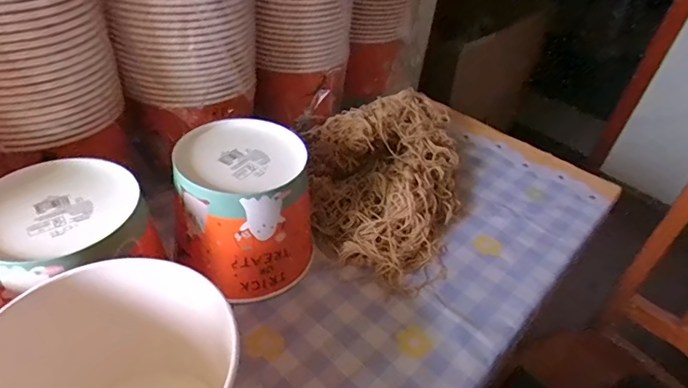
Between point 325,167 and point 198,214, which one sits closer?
point 198,214

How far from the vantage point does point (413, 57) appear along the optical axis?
0.80 meters

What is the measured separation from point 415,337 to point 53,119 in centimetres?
41.8

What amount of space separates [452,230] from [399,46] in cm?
35.7

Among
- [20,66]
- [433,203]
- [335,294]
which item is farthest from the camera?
[433,203]

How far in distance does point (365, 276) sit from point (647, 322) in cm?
62.4

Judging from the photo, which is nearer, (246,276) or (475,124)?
(246,276)

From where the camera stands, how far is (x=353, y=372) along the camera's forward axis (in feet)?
1.42

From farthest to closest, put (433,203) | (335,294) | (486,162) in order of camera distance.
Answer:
(486,162), (433,203), (335,294)

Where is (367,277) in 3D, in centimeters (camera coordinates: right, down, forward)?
(2.7, 9.8, 52.0)

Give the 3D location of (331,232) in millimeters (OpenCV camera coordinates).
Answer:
(-16, 47, 549)

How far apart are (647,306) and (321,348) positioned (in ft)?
2.23

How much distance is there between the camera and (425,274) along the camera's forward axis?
1.736 ft

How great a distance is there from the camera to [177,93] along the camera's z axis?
508 mm

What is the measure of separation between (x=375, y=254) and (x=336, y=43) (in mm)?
290

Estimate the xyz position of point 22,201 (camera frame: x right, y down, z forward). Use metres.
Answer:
(-0.278, 0.006, 0.387)

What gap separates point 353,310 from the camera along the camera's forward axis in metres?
0.48

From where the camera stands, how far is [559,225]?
63.0cm

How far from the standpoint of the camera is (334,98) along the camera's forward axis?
0.68 m

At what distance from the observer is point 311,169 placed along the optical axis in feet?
1.98

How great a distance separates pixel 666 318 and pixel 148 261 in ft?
2.93

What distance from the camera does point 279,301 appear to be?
19.32 inches

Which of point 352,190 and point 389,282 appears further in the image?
point 352,190
